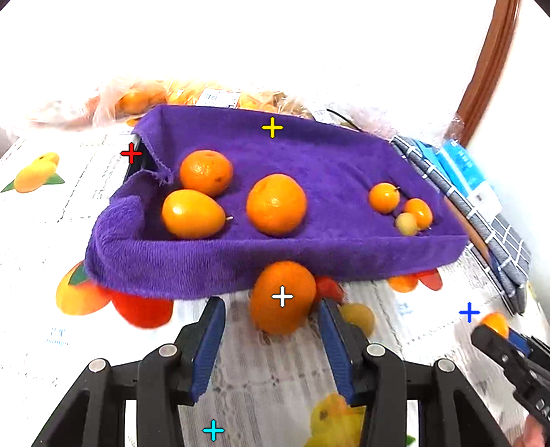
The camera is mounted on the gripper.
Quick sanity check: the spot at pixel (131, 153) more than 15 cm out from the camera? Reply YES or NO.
YES
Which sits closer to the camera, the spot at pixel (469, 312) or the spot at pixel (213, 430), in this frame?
the spot at pixel (213, 430)
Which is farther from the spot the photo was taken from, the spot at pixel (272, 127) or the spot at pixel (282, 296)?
the spot at pixel (272, 127)
